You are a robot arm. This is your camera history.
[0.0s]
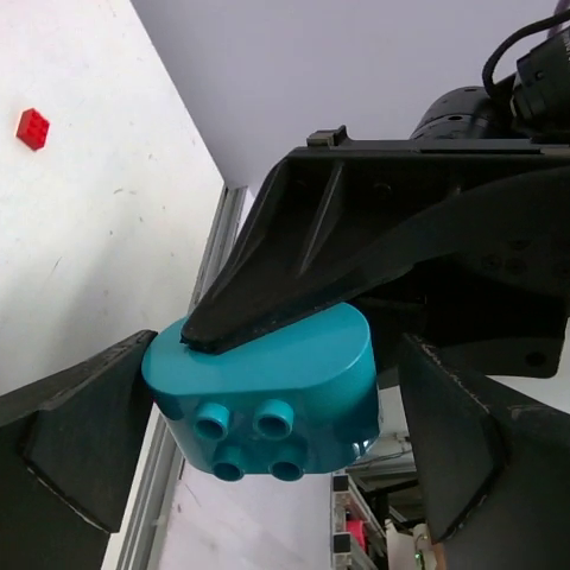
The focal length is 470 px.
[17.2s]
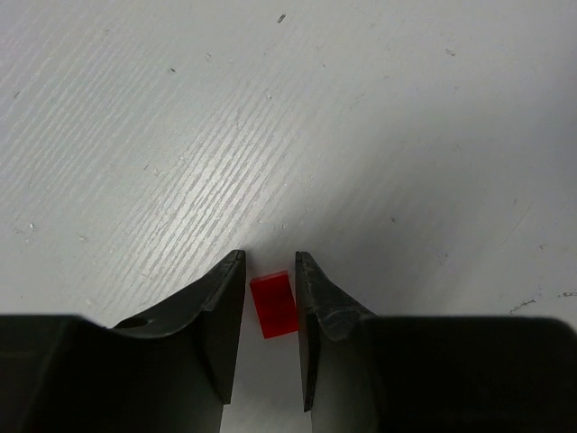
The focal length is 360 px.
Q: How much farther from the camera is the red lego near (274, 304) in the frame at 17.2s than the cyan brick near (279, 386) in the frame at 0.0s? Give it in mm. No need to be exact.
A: 37
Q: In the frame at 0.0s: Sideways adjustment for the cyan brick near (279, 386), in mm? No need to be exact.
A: right: 2
